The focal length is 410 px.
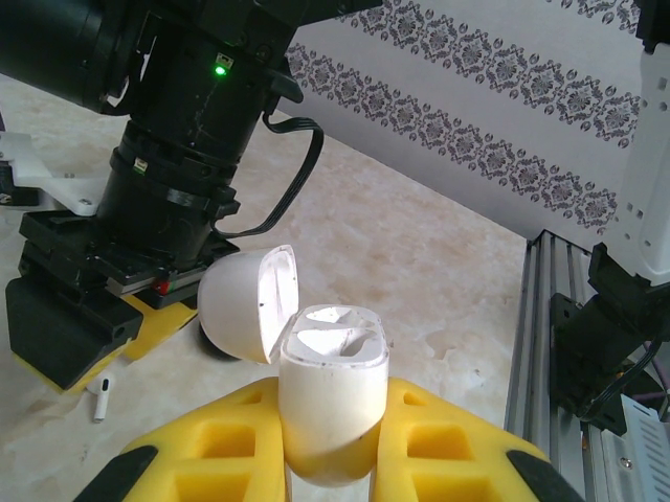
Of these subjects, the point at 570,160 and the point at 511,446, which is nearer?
the point at 511,446

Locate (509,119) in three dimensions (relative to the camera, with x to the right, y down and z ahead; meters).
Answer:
(0.299, -0.222, 0.675)

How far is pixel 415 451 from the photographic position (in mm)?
70

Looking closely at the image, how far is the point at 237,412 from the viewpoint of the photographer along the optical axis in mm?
73

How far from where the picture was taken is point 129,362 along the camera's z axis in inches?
11.16

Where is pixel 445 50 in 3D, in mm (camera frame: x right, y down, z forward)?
(193, -336, 674)

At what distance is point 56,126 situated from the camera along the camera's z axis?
19.15 inches

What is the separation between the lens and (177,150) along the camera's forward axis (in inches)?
7.43

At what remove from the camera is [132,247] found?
20.2 centimetres

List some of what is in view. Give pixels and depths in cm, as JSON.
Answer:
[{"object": "white earbud", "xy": [99, 397], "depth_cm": 25.6}, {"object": "white charging case", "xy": [333, 403], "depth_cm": 6.8}]

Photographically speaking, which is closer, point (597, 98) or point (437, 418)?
point (437, 418)

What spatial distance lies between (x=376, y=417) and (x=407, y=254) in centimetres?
45.2

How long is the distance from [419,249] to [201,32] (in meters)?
0.409

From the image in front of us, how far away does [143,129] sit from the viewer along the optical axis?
0.616 feet

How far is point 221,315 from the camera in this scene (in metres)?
0.076

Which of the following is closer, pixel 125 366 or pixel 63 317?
pixel 63 317

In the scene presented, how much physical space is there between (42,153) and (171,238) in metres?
0.341

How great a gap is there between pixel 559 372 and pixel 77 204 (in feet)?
1.450
